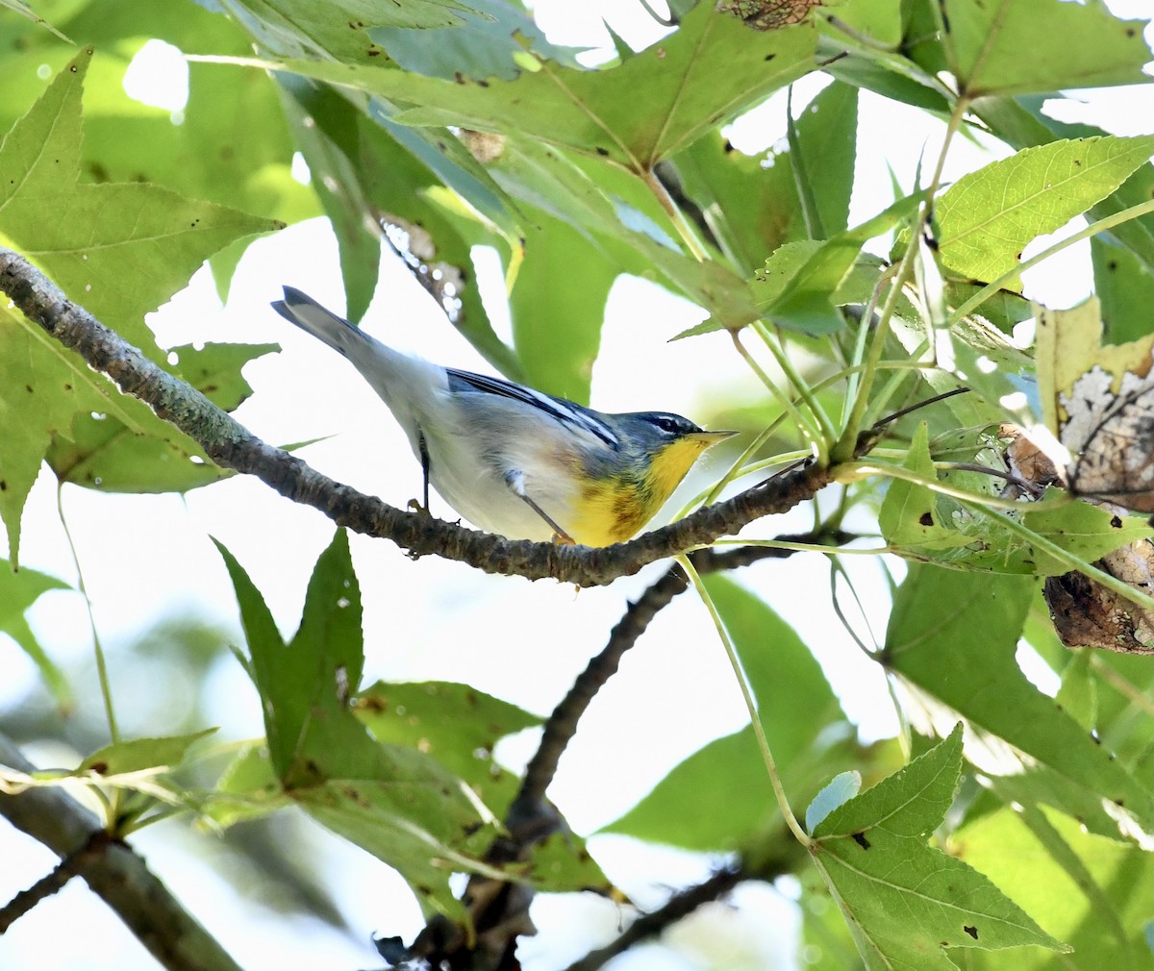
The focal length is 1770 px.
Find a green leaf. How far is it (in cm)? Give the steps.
Position in the image: (345, 749)
Edges: (217, 544), (456, 918)
Span in the image = √((456 − 217)² + (918 − 544)²) = 444 px
Physical span ≈ 10.1 cm
Distance = focal length × physical span / span in the image = 1770 × 10.1 / 444 = 40.3 cm
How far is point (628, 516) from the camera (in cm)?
54.6
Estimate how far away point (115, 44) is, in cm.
46.6
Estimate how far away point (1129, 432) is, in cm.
30.3
